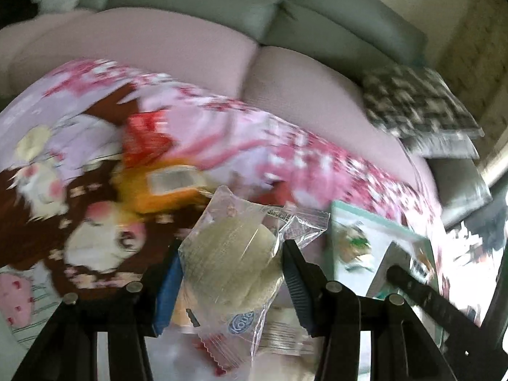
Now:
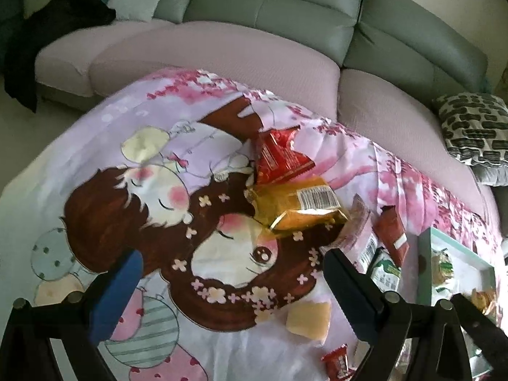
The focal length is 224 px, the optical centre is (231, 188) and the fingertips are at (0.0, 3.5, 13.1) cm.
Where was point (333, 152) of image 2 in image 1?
[218, 129]
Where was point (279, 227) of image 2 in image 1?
[140, 211]
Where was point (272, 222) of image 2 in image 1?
[134, 207]
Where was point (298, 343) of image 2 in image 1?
[171, 330]
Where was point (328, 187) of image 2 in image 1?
[188, 166]
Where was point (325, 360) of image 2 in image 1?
[203, 348]
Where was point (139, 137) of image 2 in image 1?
[29, 136]
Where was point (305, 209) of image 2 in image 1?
[155, 192]
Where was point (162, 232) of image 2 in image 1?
[42, 225]
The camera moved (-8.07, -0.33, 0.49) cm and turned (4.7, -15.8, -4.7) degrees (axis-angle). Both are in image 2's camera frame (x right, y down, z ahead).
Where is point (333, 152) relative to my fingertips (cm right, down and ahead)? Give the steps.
Same point in image 1: (218, 129)
Lens distortion: too large to triangulate
Estimated depth ≈ 31.6 cm
Right of the camera ≈ 15.8 cm
Down from the camera ≈ -5.5 cm
From the fingertips = (right, down, depth) - fingertips = (15.8, -5.5, 31.6) - (0.0, 3.5, 13.1) = (15.8, -9.0, 18.5) cm
Between the fingers? no
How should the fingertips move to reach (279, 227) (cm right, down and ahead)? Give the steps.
Same point in image 1: (140, 211)
Lens distortion: too large to triangulate
Estimated depth ≈ 21.7 cm
Right of the camera = (x - centre x) · depth / focal length = (279 - 231) · 21.7 / 224 = 4.6 cm
Down from the camera = (y - centre y) · depth / focal length = (227 - 188) · 21.7 / 224 = 3.8 cm
From the fingertips = (right, down, depth) - fingertips = (4.6, 3.8, 21.7) - (0.0, 3.5, 13.1) = (4.6, 0.3, 8.6) cm
Between the fingers? no
